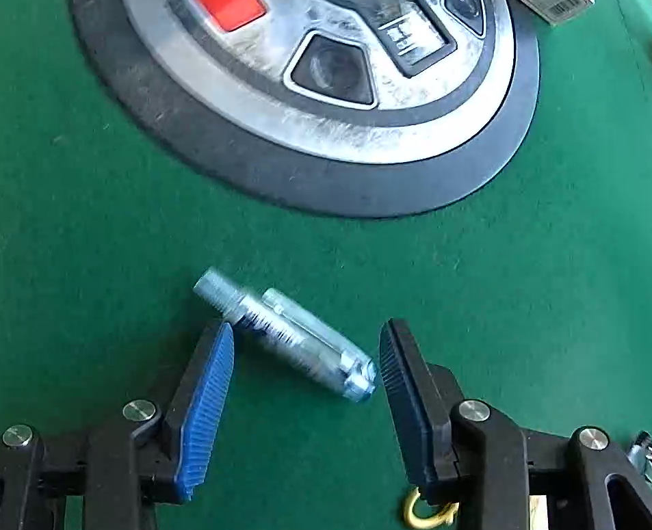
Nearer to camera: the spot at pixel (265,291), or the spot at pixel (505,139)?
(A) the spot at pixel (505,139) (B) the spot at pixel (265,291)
B

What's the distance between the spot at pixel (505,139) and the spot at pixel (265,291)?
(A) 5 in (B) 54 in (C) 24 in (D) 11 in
A

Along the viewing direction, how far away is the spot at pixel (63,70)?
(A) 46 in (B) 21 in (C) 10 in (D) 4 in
D

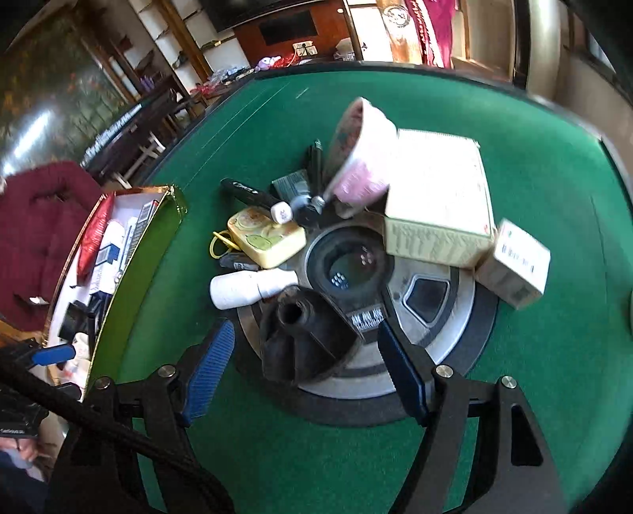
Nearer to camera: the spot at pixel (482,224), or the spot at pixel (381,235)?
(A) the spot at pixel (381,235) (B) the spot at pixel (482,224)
B

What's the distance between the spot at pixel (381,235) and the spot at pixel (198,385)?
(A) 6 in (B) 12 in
A

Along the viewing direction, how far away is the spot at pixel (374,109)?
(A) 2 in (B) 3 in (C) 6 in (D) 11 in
C

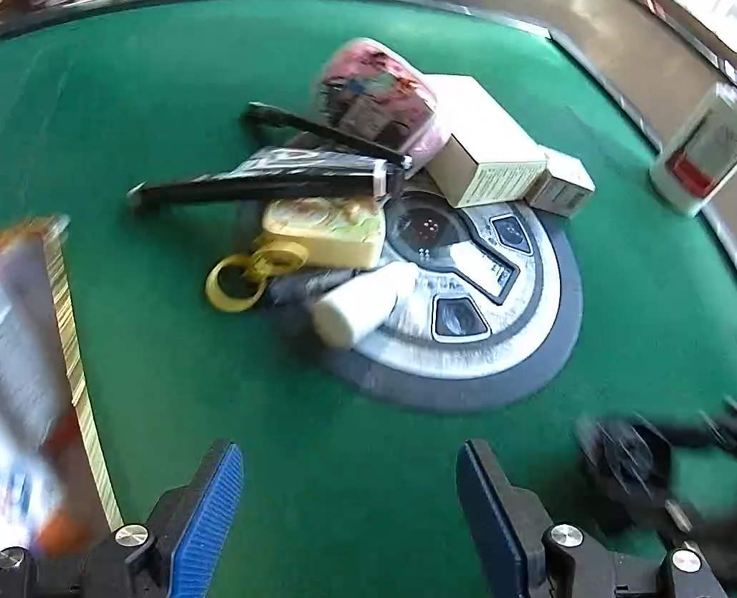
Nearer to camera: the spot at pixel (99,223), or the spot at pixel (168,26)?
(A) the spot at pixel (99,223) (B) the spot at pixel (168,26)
A

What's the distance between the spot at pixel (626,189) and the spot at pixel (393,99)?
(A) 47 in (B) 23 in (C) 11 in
C

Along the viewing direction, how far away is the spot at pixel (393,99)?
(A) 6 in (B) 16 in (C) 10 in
C

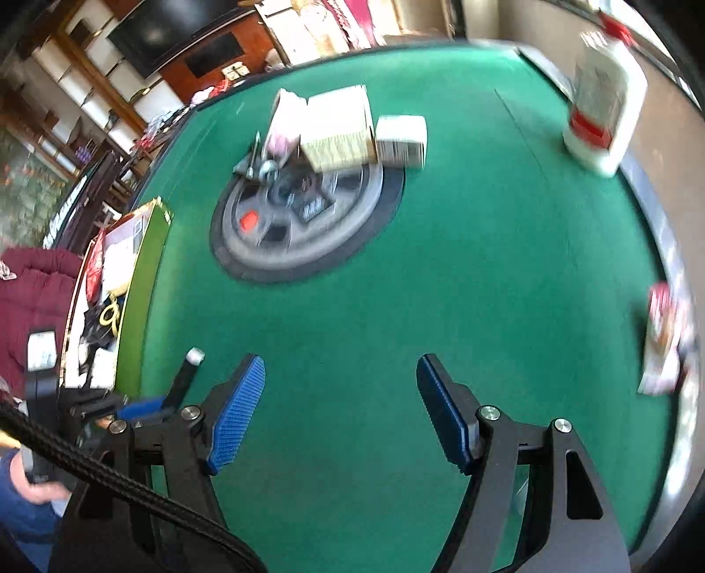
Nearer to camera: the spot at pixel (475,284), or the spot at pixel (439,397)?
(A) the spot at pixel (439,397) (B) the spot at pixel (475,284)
A

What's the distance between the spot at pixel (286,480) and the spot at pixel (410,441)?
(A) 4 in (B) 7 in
A

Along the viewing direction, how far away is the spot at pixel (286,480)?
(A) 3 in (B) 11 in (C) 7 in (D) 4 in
C

